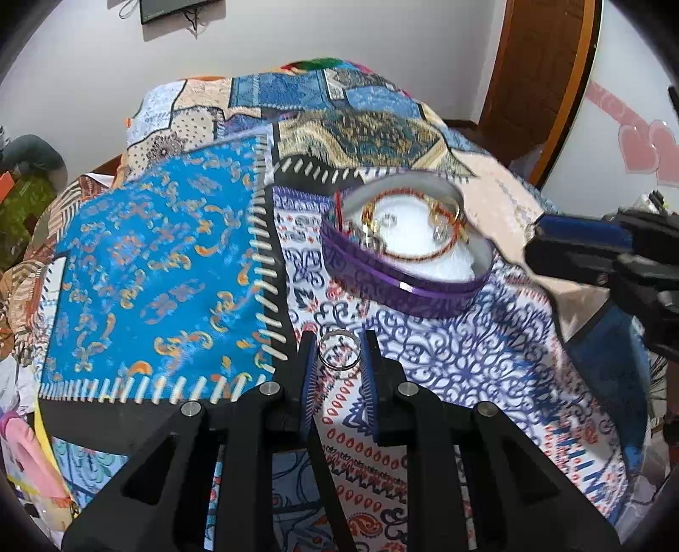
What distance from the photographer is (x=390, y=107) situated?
0.56 m

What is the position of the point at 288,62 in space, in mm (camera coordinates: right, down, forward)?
(-274, -1109, 1022)

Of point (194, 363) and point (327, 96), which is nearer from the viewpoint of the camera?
point (194, 363)

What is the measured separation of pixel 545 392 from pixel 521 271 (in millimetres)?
83

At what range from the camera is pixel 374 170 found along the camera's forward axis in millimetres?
230

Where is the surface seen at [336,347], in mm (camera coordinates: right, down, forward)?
(-2, 42, 143)

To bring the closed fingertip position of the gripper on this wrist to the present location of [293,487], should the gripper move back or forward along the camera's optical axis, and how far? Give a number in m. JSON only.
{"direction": "back", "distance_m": 0.043}

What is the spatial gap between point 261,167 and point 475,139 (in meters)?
2.21

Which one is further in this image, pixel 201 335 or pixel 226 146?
pixel 226 146

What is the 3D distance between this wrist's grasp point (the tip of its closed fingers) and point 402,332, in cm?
3.4

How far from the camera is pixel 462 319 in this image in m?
0.14

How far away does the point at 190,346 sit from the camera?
109 millimetres

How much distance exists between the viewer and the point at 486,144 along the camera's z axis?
1703 millimetres

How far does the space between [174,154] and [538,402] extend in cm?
59.0

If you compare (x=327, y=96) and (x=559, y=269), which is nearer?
(x=559, y=269)

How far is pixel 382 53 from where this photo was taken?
1134mm

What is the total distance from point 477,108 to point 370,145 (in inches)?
86.52

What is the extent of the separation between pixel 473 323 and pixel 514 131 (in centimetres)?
203.9

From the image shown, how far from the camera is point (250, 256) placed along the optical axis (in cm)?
15.5

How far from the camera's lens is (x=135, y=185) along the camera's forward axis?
20.0 cm

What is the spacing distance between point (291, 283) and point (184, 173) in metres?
0.17

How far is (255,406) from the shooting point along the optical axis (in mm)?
69

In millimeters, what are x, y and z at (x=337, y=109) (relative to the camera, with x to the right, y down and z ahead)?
(-4, -191, 261)

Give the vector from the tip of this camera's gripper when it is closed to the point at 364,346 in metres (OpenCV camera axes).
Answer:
(0.010, -0.004, -0.021)

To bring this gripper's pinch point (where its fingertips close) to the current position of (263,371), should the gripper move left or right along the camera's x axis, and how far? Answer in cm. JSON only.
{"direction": "left", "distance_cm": 3.8}

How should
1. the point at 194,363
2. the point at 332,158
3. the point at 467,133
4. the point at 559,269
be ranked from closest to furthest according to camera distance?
the point at 559,269
the point at 194,363
the point at 332,158
the point at 467,133

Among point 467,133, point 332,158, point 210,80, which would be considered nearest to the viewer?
point 332,158
